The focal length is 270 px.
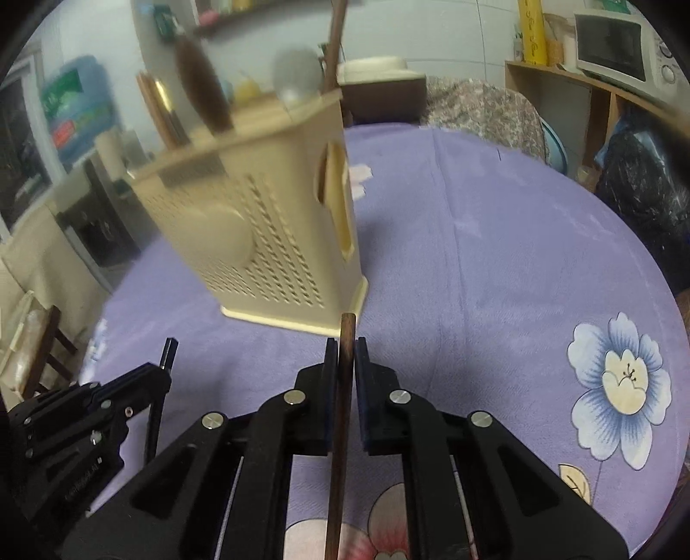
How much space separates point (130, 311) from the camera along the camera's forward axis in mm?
265

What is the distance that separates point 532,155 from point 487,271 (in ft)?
2.20

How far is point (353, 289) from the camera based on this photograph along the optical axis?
19.5cm

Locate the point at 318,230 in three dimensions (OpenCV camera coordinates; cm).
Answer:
(-1.3, -2.3, 12.8)

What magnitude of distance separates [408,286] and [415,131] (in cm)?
37.5

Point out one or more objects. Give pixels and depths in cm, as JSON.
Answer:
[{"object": "black chopstick", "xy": [169, 350], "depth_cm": 13.5}, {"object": "brown wooden chopstick", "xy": [347, 331], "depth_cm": 12.9}, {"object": "purple flowered tablecloth", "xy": [495, 268], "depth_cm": 21.0}]

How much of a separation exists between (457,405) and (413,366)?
0.135ft

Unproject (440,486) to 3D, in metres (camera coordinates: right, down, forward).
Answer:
(0.022, 0.047, 0.043)

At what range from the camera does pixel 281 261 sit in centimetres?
14.7

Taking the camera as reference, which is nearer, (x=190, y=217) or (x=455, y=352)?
(x=190, y=217)

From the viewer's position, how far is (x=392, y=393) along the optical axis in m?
0.08

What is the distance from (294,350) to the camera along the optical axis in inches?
7.70

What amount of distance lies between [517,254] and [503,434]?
20.9 centimetres

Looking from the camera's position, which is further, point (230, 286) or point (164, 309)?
point (164, 309)

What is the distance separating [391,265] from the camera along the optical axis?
9.32 inches

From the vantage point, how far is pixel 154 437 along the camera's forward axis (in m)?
0.11

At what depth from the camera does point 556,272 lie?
19.0 cm

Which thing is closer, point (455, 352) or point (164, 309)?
point (455, 352)
